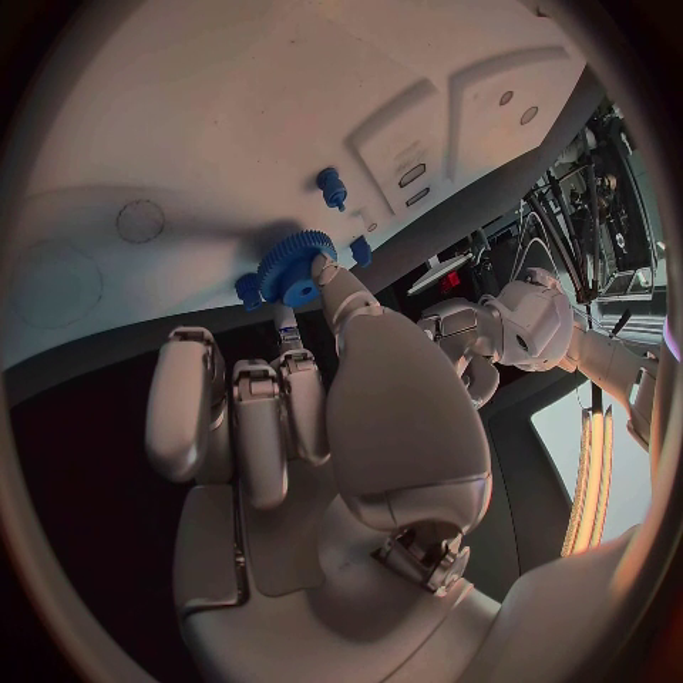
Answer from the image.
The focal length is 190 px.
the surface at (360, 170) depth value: 10 cm
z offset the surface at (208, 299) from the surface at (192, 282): 3 cm
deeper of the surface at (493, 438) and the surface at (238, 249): the surface at (493, 438)
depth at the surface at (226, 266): 12 cm
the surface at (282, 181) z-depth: 9 cm
